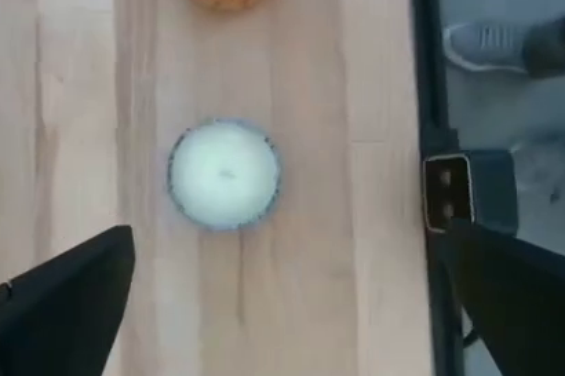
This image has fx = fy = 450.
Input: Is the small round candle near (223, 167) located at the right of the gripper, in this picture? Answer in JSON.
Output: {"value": false}
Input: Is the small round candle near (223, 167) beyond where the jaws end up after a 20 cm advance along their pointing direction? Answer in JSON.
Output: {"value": false}
